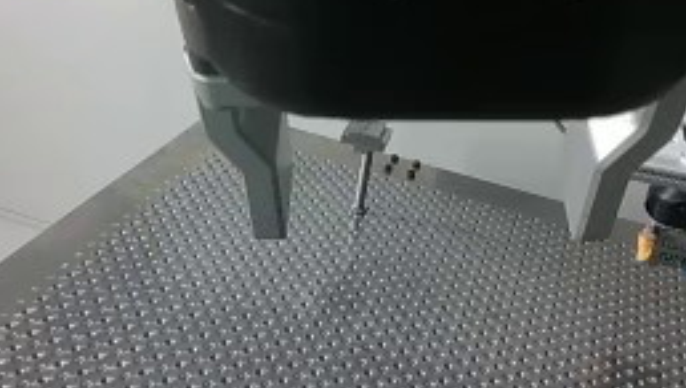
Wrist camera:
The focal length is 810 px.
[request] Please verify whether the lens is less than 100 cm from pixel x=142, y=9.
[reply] nope
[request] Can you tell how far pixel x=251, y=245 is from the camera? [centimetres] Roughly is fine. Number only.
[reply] 81
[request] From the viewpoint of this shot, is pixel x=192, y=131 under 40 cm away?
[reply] nope
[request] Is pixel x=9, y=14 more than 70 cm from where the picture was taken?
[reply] yep
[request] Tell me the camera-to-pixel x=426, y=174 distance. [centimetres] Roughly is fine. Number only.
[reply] 100
